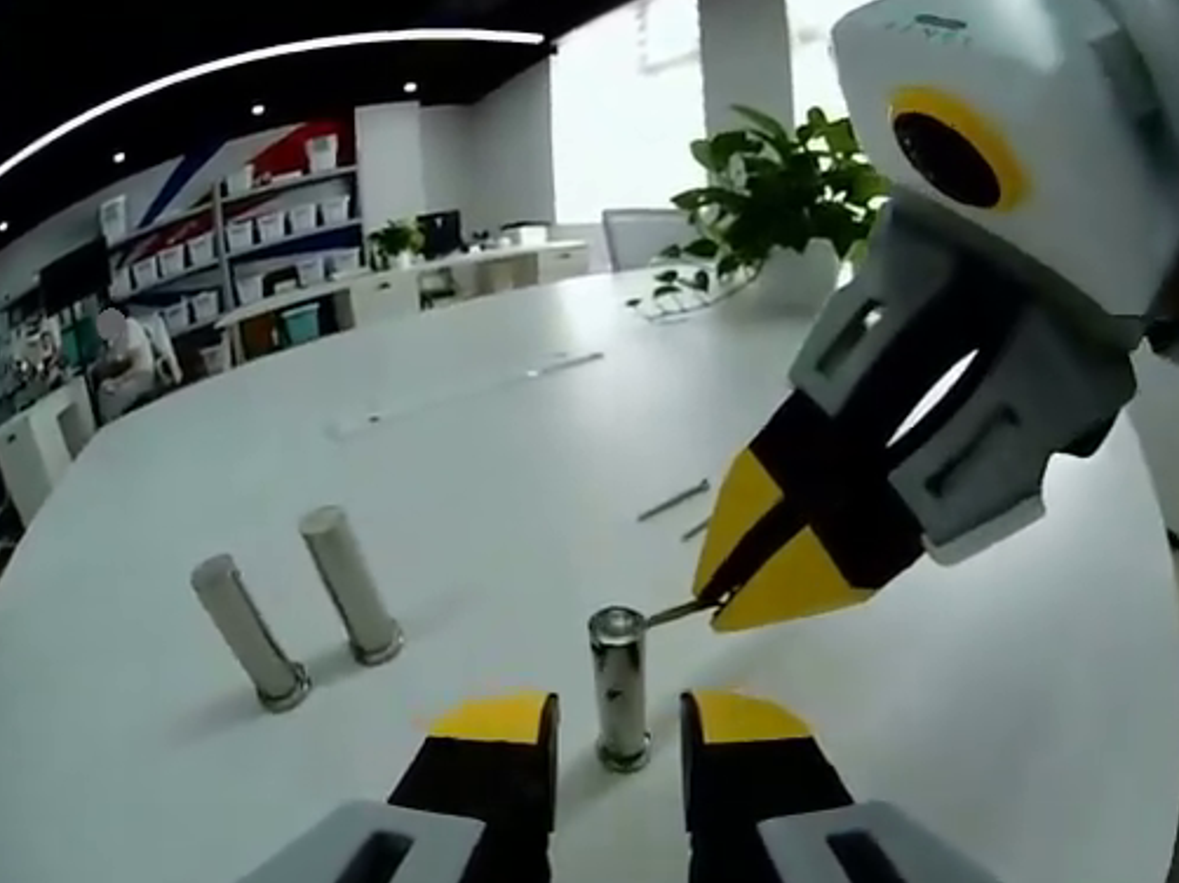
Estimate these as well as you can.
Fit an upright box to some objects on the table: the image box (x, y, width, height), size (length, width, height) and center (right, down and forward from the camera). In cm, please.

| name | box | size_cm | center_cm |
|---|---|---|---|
| silver metal cylinder | [587, 606, 64, 167] | [1.3, 1.1, 6.3] | [0.8, 7.2, 12.3] |

